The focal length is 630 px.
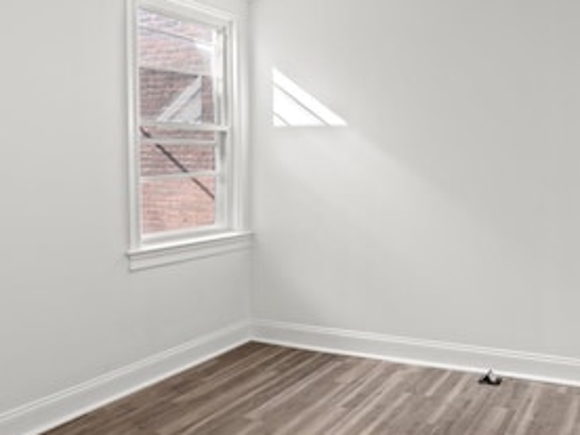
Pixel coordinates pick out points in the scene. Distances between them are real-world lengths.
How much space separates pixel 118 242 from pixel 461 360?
2.17 meters

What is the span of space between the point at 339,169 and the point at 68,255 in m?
1.76

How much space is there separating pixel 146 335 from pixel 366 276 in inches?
55.6

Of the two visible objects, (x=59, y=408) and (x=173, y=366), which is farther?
(x=173, y=366)

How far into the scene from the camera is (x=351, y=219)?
168 inches

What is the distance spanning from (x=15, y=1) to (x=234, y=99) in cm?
171

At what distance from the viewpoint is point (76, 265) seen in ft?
11.5

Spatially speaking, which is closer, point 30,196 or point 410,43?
point 30,196

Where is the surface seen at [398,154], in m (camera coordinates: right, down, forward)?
(0.72, -0.42, 4.03)

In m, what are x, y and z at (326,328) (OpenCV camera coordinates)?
(0.28, 0.76, 4.43)

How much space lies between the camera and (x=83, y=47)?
3.46 metres

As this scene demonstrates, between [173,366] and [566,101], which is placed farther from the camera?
[173,366]

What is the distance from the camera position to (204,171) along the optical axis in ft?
14.7

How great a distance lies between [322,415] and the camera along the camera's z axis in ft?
11.0

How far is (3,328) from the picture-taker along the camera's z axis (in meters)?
3.20

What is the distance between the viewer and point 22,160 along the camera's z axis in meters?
3.23

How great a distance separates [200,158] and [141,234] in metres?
0.76

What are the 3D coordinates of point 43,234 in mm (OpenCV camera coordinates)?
(-1193, 69, 3343)

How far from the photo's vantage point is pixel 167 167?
13.7ft

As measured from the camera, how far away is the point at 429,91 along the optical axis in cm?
386

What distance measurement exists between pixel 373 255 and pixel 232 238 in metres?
1.00
